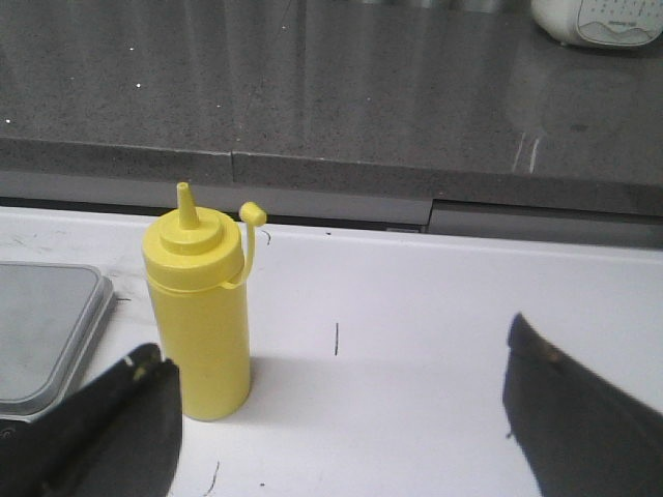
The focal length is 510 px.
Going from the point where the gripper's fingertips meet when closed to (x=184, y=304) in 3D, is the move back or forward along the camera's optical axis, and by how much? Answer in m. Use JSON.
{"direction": "forward", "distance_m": 0.198}

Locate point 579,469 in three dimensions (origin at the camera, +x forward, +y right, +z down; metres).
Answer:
(0.085, 0.041, 0.038)

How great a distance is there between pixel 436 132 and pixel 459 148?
4.3 centimetres

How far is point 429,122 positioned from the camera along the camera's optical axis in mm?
626

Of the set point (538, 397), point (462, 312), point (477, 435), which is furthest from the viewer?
point (462, 312)

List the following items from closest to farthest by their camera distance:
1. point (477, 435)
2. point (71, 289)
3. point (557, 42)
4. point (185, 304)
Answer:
point (185, 304)
point (477, 435)
point (71, 289)
point (557, 42)

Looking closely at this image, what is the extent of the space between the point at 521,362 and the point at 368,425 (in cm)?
32.4

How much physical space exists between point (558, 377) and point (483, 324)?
42.5cm

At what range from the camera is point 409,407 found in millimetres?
420

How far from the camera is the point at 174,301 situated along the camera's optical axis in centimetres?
31.3

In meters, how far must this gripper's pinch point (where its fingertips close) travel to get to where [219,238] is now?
0.210

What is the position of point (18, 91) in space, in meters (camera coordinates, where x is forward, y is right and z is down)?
(0.618, -0.372, -0.174)

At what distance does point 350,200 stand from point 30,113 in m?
0.372

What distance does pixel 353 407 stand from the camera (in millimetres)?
417

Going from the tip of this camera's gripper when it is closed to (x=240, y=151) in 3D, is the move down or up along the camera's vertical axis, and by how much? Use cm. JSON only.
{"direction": "up", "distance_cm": 12.2}

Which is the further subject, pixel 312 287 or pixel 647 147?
pixel 647 147

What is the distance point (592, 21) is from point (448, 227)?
0.490m

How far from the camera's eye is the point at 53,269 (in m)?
0.466

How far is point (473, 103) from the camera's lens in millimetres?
679

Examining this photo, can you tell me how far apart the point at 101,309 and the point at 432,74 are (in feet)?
1.810

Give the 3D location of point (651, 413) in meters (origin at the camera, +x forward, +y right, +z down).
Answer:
(0.079, 0.050, 0.027)

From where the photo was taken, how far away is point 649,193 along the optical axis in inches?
21.38

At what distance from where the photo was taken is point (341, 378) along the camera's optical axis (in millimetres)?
438

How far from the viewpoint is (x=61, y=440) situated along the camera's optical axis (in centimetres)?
7.5

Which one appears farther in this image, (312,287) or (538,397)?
(312,287)

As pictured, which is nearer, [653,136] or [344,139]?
[344,139]

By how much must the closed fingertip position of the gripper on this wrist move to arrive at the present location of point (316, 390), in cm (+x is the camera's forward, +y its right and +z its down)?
(31.1, -1.3, 9.7)
